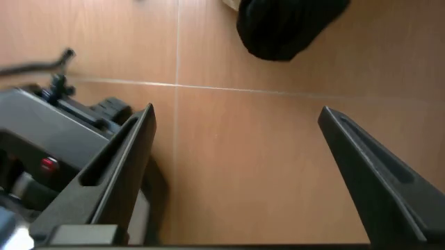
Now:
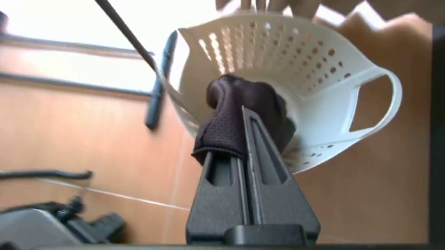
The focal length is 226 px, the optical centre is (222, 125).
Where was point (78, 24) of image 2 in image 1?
out of view
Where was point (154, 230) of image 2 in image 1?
[163, 113]
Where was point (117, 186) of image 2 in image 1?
[111, 70]
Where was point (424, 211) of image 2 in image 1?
out of view
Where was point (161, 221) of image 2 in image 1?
[169, 103]
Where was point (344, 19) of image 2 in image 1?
out of view
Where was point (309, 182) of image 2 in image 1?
[344, 37]
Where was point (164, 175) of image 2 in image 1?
[162, 50]
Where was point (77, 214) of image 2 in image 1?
[69, 97]
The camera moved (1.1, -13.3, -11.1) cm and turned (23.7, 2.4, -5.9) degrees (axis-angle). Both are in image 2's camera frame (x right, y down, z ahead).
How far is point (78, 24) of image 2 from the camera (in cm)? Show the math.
Match in image 1: out of view, so can't triangulate
Estimated depth ≈ 93.6 cm
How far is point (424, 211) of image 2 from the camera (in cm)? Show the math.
Match in image 1: out of view, so can't triangulate
Estimated depth ≈ 69.0 cm
